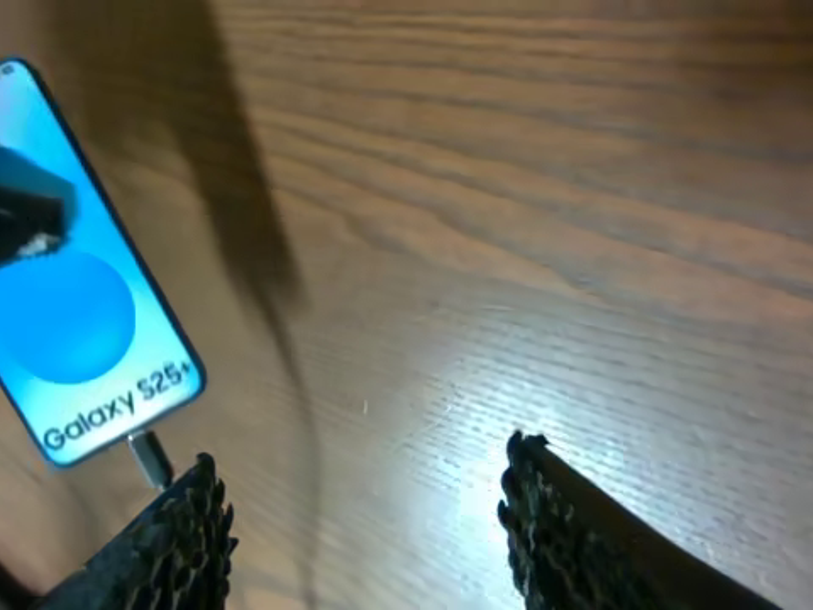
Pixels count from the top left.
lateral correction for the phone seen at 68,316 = Left.
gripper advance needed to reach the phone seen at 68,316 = 13.0 centimetres.
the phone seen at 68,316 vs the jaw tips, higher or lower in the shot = Higher.
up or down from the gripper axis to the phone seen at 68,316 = Down.
